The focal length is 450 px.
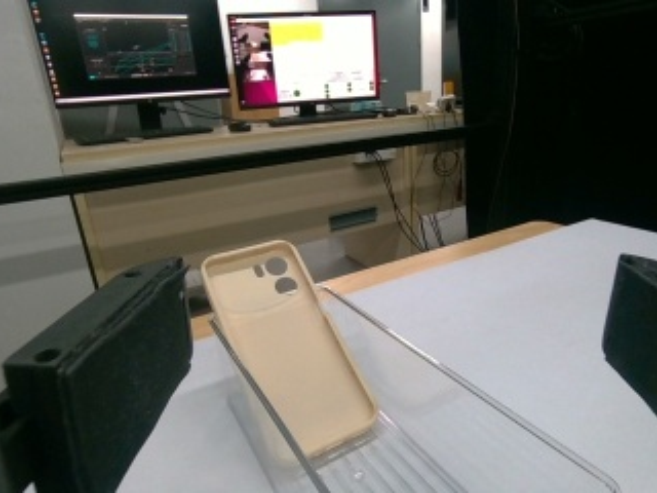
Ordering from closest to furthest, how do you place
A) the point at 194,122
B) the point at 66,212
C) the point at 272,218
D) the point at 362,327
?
1. the point at 362,327
2. the point at 66,212
3. the point at 272,218
4. the point at 194,122

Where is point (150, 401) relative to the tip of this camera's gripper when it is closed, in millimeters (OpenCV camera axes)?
(-46, 20, -34)

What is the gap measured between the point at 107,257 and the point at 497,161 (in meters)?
1.349

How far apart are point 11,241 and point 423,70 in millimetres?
4557

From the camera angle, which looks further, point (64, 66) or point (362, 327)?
point (64, 66)

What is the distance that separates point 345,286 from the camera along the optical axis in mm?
604

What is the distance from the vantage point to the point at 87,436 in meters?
0.062

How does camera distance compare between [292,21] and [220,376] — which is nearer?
[220,376]

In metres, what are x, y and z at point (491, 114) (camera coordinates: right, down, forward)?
(0.583, -0.472, 1.556)

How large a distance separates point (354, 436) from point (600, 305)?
0.315m

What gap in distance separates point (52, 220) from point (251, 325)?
46.47 inches

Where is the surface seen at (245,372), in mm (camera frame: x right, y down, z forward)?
(-48, 73, 260)

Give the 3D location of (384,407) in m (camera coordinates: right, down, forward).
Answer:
(0.043, 0.123, 0.337)

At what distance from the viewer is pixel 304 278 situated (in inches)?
14.60

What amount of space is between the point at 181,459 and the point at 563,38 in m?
1.701

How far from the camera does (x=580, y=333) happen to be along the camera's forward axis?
1.327 ft

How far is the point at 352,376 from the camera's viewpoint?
12.79 inches

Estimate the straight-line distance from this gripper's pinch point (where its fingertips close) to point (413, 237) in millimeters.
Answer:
1849

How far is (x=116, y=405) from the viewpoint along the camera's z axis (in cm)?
6.8

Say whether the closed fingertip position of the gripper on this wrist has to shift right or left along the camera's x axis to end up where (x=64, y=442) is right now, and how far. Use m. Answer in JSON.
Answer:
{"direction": "left", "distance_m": 0.049}

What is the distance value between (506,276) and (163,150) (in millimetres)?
1127

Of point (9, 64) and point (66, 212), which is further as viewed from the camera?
point (66, 212)

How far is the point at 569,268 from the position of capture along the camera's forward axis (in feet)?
1.782

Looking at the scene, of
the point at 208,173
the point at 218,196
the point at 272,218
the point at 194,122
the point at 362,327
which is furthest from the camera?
the point at 194,122

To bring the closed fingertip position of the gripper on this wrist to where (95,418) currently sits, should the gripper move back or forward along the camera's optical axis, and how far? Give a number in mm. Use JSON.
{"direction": "back", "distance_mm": 49}

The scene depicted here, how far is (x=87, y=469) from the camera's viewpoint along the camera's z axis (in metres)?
0.062

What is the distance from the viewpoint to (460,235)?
2.059m
